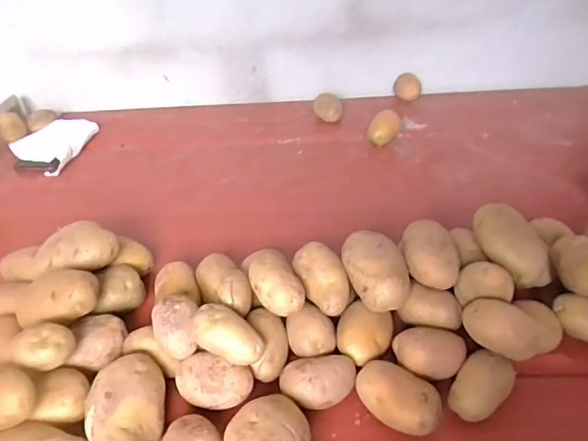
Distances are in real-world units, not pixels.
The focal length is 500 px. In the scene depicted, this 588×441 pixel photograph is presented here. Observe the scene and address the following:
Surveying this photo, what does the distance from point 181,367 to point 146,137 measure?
56.0 cm

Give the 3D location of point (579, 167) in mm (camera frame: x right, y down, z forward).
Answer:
(424, -80, 741)

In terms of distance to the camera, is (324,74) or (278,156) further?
(324,74)

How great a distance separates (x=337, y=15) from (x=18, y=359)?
74.3 cm

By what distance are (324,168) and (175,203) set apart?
9.49 inches

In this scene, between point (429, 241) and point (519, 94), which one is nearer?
point (429, 241)

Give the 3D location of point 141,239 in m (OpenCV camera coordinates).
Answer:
(-0.210, 0.027, 0.682)

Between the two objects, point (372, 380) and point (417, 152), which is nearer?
point (372, 380)

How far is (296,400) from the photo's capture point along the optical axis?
443 millimetres

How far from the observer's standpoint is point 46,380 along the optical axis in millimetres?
445

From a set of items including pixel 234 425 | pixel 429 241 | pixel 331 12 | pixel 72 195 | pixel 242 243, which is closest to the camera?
pixel 234 425

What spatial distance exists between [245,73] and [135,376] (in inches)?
26.40

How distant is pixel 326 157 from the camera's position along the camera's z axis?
824mm

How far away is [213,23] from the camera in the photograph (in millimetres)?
895

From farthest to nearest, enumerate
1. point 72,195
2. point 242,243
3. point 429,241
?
point 72,195, point 242,243, point 429,241

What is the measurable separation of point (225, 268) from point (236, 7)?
1.776ft

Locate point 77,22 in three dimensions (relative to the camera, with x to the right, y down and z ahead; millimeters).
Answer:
(-393, -358, 901)

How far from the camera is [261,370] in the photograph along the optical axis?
18.45 inches

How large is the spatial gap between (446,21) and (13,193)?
0.790 meters

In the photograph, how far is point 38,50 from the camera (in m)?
0.936

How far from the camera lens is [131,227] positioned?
717 mm

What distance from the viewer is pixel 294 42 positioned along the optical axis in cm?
92.5

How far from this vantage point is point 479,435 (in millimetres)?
424
